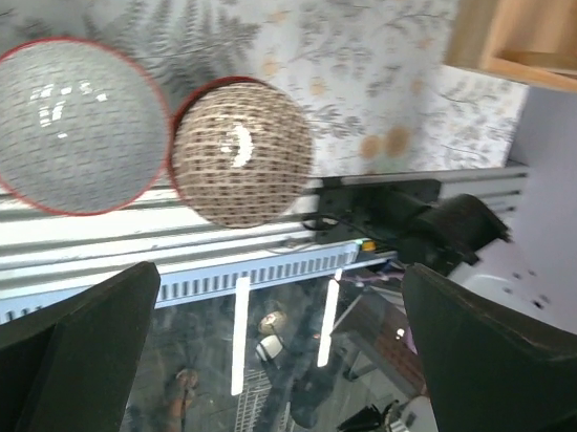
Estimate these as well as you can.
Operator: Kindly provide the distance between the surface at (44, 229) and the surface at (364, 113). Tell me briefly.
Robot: I get 33.8 centimeters.
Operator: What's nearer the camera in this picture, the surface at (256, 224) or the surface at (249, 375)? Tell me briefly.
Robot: Looks like the surface at (256, 224).
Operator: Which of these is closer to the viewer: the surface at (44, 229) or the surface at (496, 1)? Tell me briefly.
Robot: The nearer one is the surface at (44, 229).
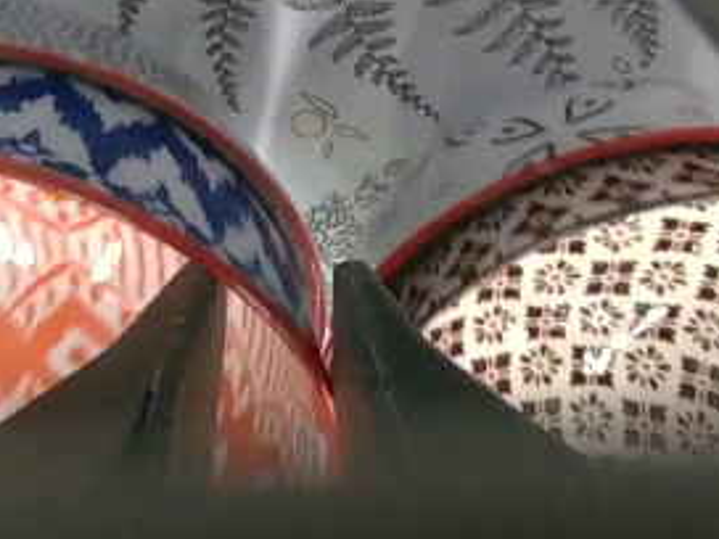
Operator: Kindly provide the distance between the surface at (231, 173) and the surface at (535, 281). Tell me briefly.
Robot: I get 9.9 centimeters.
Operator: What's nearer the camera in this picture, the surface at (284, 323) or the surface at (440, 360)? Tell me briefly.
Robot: Looks like the surface at (440, 360).
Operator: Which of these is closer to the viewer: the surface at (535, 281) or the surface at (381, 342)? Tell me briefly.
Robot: The nearer one is the surface at (381, 342).
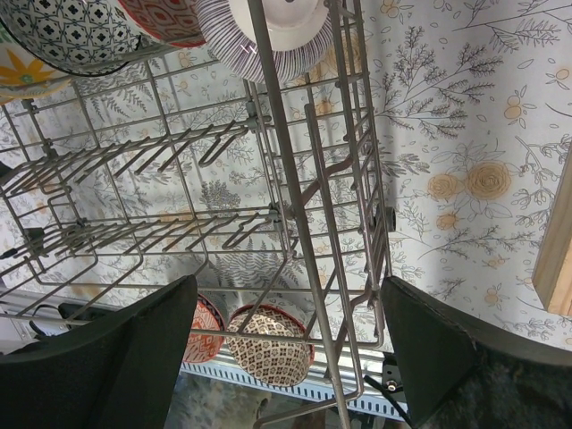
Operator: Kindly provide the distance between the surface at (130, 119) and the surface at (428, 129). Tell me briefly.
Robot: I get 35.3 centimeters.
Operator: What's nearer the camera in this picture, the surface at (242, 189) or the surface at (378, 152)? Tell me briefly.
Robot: Looks like the surface at (378, 152).
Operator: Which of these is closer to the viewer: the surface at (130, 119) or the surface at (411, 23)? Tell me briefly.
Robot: The nearer one is the surface at (411, 23).
